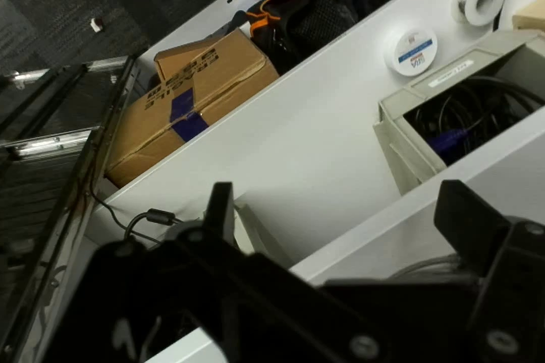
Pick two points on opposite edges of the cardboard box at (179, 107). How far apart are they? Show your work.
Real size ≈ 32.6 cm
Edges: (108, 159), (260, 50)
Apparent size = sqrt((260 - 108)^2 + (159 - 50)^2) = 187 px
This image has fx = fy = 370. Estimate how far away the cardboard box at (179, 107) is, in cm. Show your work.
Distance = focal length * real size / apparent size = 370 * 32.6 / 187 = 64.5 cm
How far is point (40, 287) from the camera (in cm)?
39.0
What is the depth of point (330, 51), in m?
0.50
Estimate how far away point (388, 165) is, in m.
0.61
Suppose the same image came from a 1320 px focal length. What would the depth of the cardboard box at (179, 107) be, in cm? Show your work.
Distance = focal length * real size / apparent size = 1320 * 32.6 / 187 = 230.1 cm
